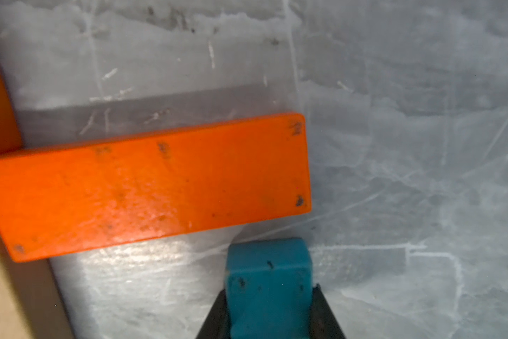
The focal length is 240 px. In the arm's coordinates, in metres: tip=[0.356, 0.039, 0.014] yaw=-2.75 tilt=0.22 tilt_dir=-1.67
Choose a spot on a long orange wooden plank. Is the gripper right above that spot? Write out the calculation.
Long orange wooden plank: at (69, 199)
Where the gripper would land: (274, 303)
Offset right in the image: about -0.059 m
Offset up in the image: about 0.047 m
Image right, in the arm's axes = (cos(yaw), sin(yaw)) = (cos(-2.75), sin(-2.75)) = (-0.924, -0.382)
Image up, in the arm's axes = (-sin(yaw), cos(yaw)) = (0.382, -0.924)
Move = offset right * image right + offset up * image up = -0.059 * (-0.924, -0.382) + 0.047 * (0.382, -0.924) = (0.072, -0.021) m
Goal = tip + move = (0.356, 0.039) + (0.072, -0.021) = (0.428, 0.018) m
Length of the move = sqrt(0.072^2 + (-0.021)^2) = 0.075 m
Lined up (within 0.02 m)? 0.075 >= 0.02, so no
